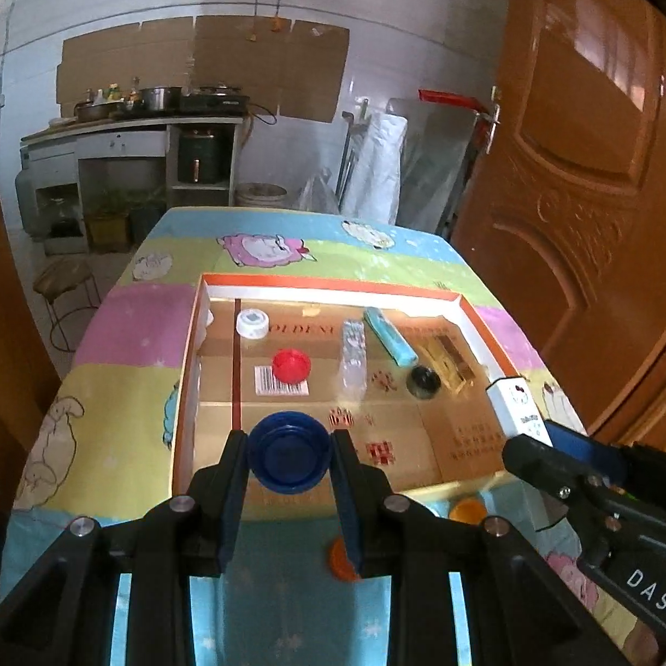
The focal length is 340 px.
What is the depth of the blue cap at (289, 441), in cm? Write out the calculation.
Real size ≈ 3.0 cm
Edge pixels: (289, 411), (289, 494)
Size in pixels = 494 − 411 = 83 px
Distance = focal length × real size / size in pixels = 340 × 3.0 / 83 = 12.3 cm
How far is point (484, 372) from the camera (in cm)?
30.9
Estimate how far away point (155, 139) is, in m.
1.219
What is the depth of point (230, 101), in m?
1.159
